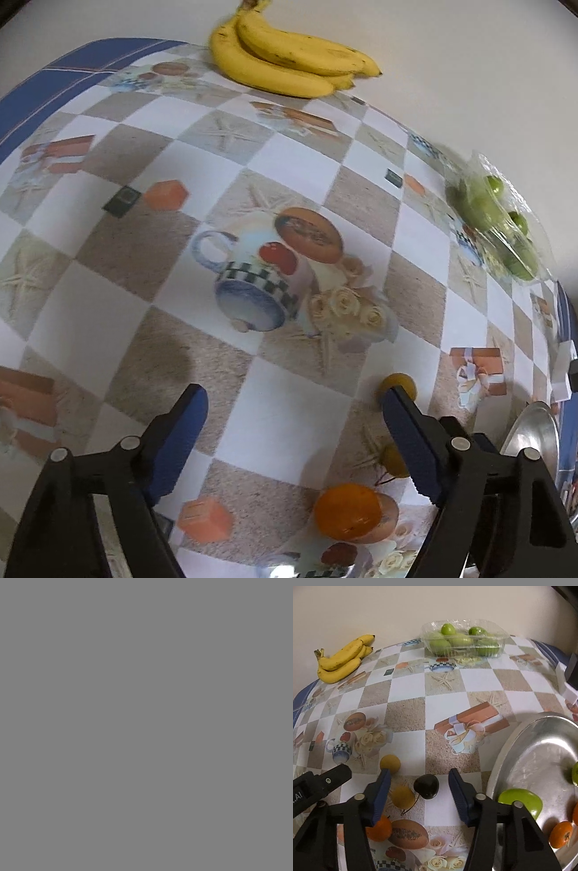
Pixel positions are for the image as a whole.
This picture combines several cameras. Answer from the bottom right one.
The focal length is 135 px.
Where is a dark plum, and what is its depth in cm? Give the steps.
Position in the image: (426, 786)
Edges: (418, 794), (436, 777)
Size in the image = √((436 - 418)² + (794 - 777)²) = 25 px
Physical size ≈ 2.7 cm
Depth = focal length · physical size / size in the image = 135 · 2.7 / 25 = 14.6 cm
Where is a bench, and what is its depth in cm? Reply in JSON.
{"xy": [441, 708], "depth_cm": 19.3}
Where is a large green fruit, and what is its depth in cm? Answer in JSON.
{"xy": [525, 795], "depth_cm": 9.1}
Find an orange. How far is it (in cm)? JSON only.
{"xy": [378, 828], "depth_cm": 11.6}
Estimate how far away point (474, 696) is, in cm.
18.9
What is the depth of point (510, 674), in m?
0.192
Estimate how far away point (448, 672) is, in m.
0.224
